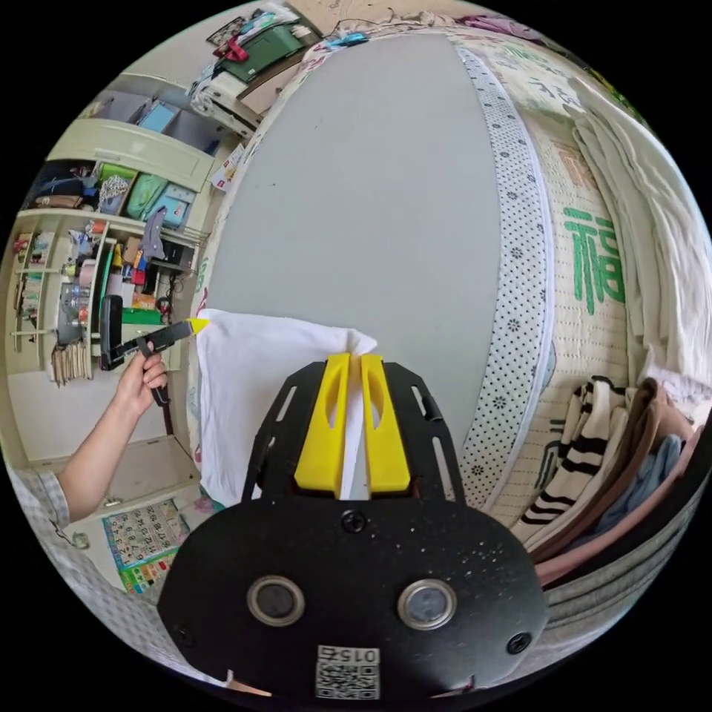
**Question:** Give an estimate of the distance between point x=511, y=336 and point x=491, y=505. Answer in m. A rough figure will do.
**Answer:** My estimate is 0.15 meters.

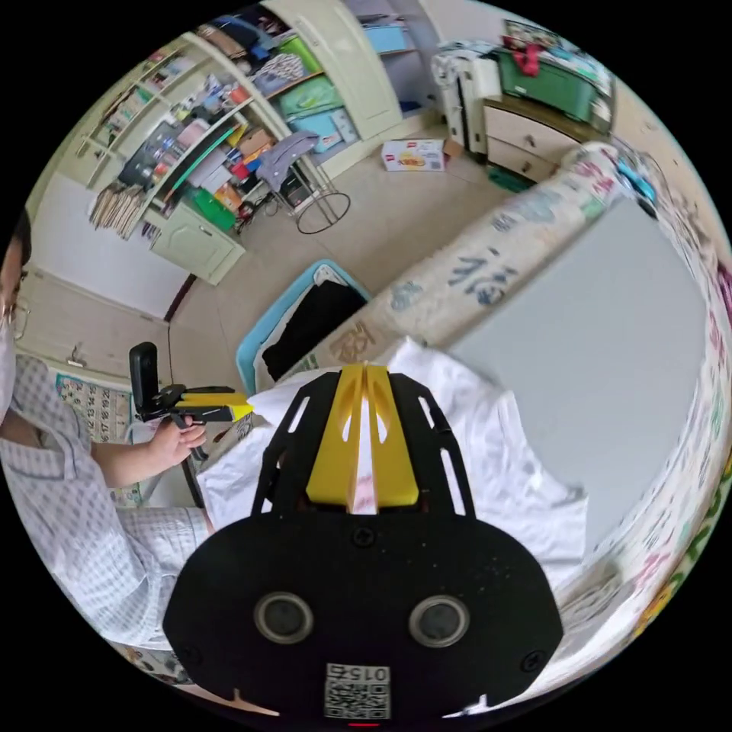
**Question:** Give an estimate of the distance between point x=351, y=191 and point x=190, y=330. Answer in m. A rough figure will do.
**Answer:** My estimate is 1.69 meters.

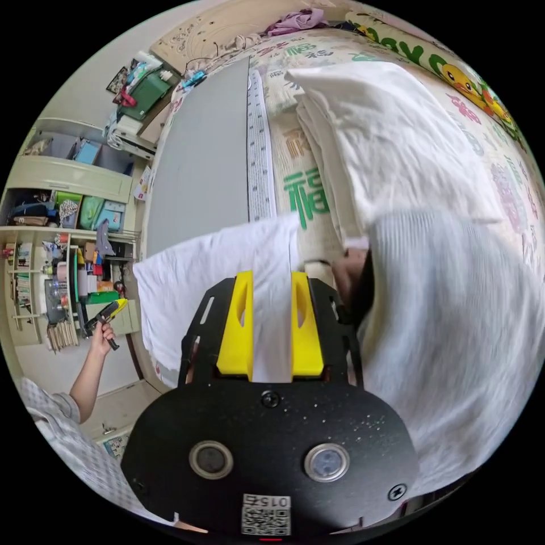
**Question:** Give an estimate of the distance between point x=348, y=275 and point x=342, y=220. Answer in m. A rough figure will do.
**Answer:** My estimate is 0.08 meters.

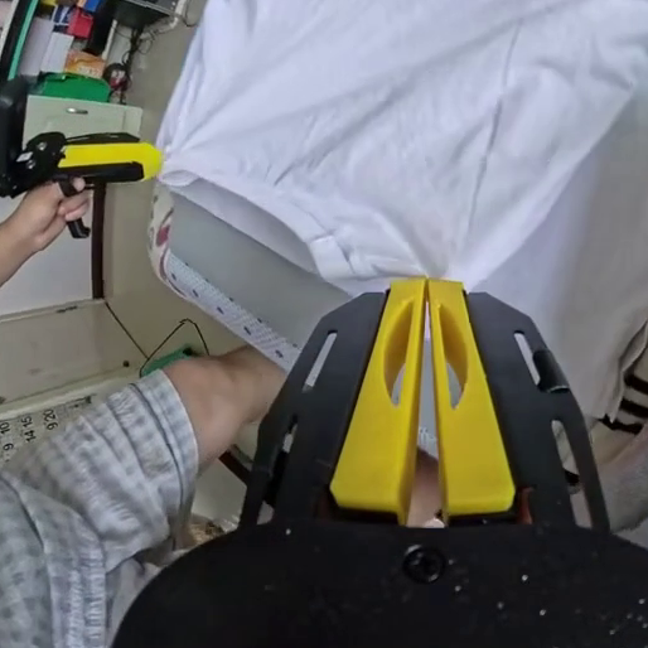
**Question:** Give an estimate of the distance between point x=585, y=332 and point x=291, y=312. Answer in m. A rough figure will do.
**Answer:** My estimate is 0.27 meters.

